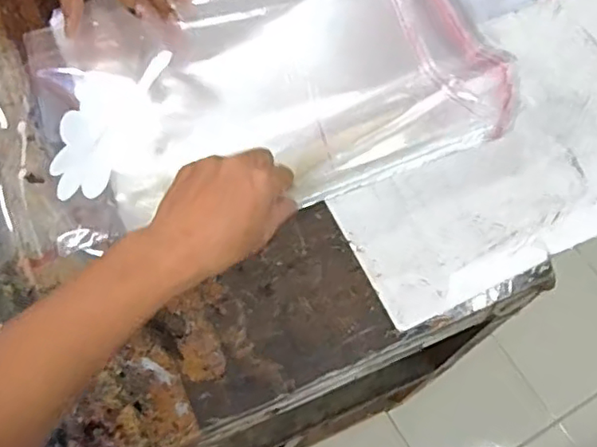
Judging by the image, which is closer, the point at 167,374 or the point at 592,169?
the point at 167,374

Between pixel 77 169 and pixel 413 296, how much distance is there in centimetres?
32.6

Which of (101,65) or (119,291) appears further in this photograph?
(101,65)

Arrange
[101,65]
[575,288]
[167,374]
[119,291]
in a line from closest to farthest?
[119,291] → [167,374] → [101,65] → [575,288]

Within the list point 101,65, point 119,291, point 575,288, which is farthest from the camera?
point 575,288

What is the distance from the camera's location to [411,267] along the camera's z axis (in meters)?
0.579

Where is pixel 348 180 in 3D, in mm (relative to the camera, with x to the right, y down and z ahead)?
(48, -40, 594)

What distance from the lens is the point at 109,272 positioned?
15.76 inches

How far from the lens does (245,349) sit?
1.782ft

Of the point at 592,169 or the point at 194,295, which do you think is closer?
the point at 194,295

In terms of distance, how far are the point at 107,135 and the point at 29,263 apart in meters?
0.143

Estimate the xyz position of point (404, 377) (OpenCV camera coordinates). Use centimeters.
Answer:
(15.2, 22.2, 87.2)

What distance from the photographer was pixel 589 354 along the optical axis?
56.44 inches

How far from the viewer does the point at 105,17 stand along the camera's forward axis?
63.8 centimetres

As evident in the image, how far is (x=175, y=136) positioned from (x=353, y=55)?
0.674 ft

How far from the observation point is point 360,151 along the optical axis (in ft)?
1.920

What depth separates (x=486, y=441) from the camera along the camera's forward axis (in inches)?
59.61

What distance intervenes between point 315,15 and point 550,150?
28.0 cm

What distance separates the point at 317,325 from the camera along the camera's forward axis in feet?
1.820

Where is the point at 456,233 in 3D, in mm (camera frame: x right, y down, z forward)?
(149, 11, 587)

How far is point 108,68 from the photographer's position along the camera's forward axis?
61.2cm

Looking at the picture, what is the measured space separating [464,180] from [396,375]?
36.6cm

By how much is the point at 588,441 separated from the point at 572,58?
41.45 inches
